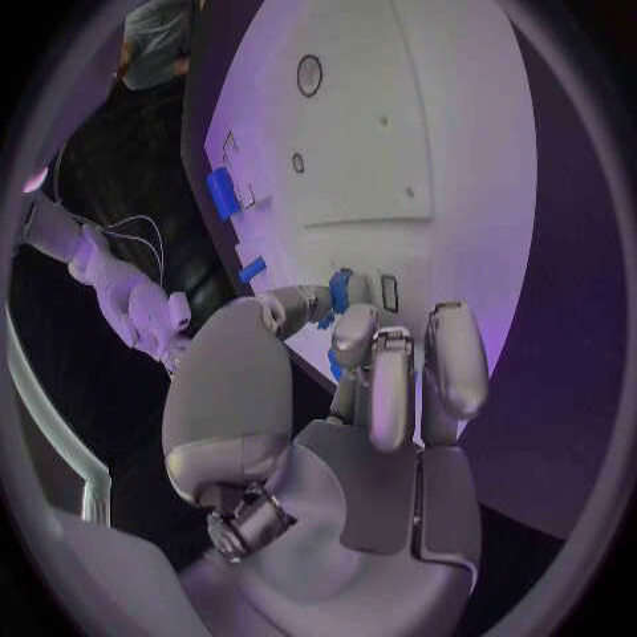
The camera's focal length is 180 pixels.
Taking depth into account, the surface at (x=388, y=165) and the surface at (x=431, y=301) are 7 centimeters apart.
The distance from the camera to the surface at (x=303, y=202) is 13 centimeters.
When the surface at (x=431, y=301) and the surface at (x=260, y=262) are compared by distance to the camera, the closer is the surface at (x=431, y=301).
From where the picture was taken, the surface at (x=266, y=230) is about 21 centimeters away.
